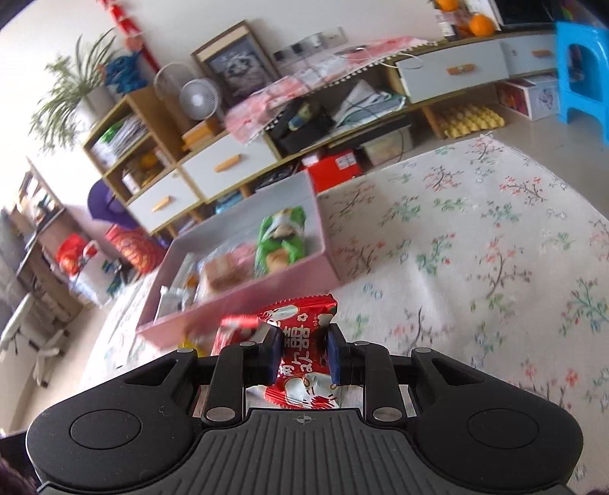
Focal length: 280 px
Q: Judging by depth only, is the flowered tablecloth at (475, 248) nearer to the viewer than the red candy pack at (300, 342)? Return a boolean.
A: false
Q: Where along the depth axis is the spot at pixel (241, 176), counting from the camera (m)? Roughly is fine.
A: 1.08 metres
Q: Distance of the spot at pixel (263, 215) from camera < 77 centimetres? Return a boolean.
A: true
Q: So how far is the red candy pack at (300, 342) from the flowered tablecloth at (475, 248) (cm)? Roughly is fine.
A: 18 centimetres
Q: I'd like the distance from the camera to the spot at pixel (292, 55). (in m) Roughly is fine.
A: 0.95 metres
